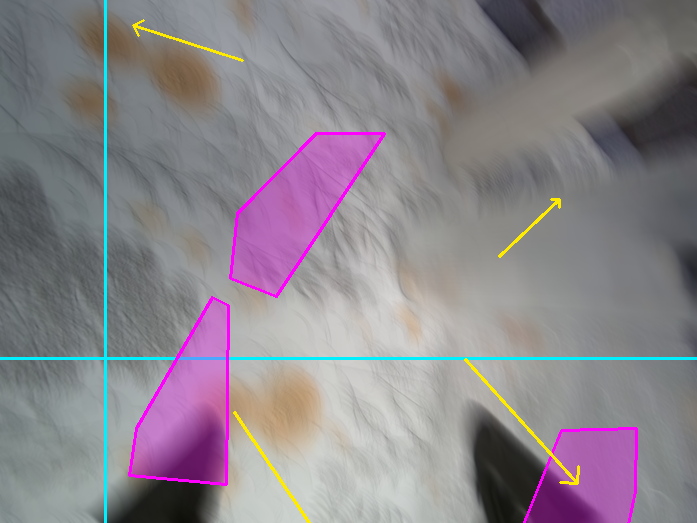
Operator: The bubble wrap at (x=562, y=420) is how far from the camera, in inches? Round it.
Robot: 14
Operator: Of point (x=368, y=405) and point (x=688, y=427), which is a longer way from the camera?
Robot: point (x=688, y=427)
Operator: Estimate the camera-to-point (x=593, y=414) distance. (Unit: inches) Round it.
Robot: 15
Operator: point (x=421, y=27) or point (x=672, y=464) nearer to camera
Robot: point (x=421, y=27)
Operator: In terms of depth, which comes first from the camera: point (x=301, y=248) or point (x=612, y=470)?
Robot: point (x=301, y=248)
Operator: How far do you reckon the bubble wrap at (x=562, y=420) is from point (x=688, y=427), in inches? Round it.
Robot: 11
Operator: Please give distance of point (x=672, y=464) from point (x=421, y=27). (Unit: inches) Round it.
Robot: 25
